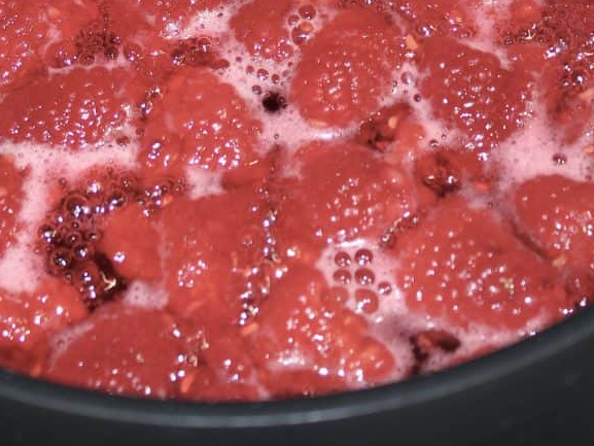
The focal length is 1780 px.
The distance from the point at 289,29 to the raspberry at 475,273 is 5.2 centimeters.
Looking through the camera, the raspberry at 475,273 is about 25.1 centimeters away.
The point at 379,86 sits 27.5 centimeters from the camera.
